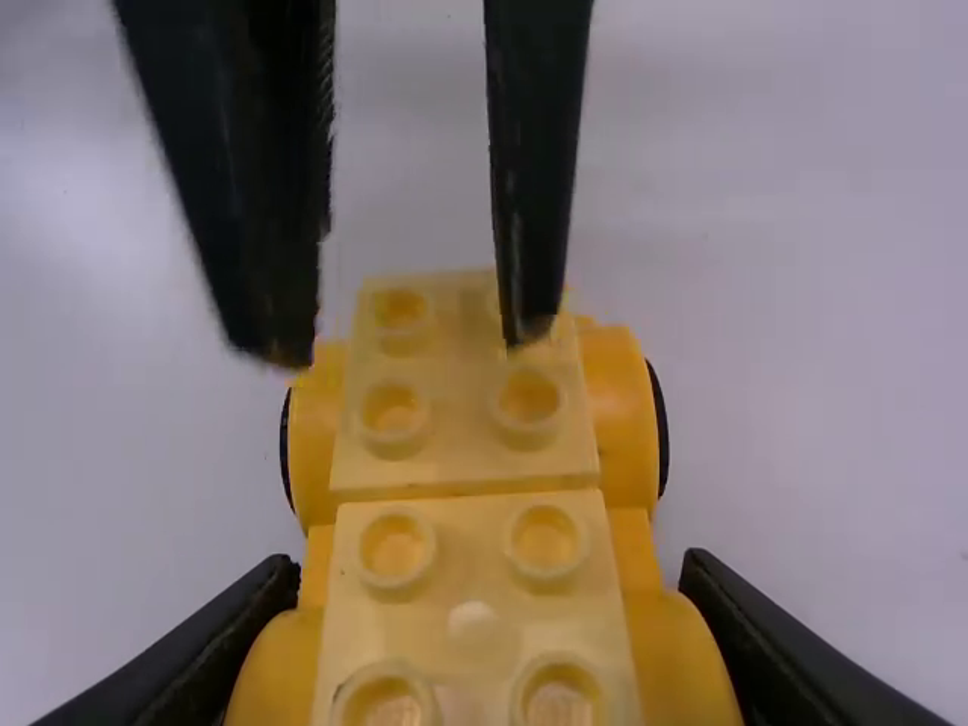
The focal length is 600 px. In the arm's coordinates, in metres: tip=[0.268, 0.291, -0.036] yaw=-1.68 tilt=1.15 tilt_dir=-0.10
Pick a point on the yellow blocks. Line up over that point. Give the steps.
Yellow blocks: pixel (471, 561)
Where the gripper would land: (490, 587)
Error right in the picture ~ -0.002 m
Error up in the picture ~ -0.009 m, after correcting for the viewing angle (in raw pixels, the point is above the landing spot)
Picture right, in the arm's axes = (cos(yaw), sin(yaw)) = (cos(-1.68), sin(-1.68)) = (-0.109, -0.994)
Picture up, in the arm's axes = (-sin(yaw), cos(yaw)) = (0.994, -0.109)
Move = error right * picture right + error up * picture up = -0.002 * (-0.109, -0.994) + (-0.009) * (0.994, -0.109) = (-0.009, 0.003) m
New position = tip + move = (0.268, 0.291) + (-0.009, 0.003) = (0.259, 0.294) m
Distance to move = sqrt((-0.009)**2 + 0.003**2) = 0.009 m
Lined up before the move (within 0.02 m)? 0.009 < 0.02, so yes
